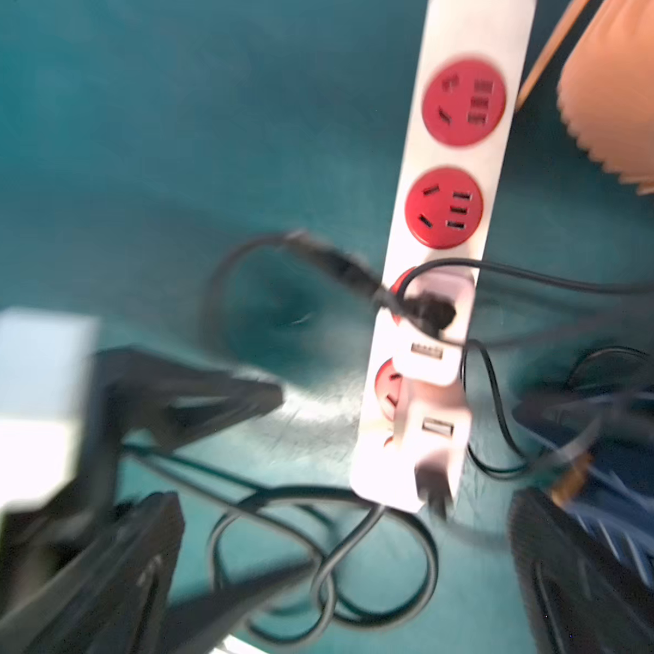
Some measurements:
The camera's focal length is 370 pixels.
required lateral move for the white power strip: right
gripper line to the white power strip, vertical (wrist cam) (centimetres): up: 12.4
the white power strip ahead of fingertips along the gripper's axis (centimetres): 15.8
